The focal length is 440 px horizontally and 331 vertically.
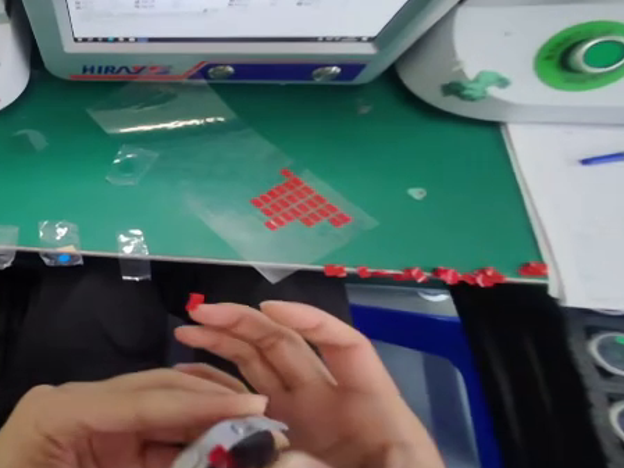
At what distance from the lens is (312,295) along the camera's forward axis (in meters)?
0.440

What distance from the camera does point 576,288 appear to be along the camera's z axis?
436 mm

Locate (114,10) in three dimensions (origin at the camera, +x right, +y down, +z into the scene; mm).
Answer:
(-115, -205, 271)

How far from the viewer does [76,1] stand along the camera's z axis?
0.253 metres

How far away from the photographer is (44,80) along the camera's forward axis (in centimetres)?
36.0

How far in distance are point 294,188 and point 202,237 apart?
9.1 centimetres

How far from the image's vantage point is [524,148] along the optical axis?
46.3cm

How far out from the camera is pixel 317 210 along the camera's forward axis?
395mm

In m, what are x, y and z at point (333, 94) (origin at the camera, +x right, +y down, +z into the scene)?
(0.022, -0.160, 0.434)

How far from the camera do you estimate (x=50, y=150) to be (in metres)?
0.333

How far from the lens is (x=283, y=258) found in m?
0.377

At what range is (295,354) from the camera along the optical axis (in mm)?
221

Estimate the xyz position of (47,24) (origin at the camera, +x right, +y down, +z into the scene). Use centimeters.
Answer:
(-16.7, -20.3, 26.6)
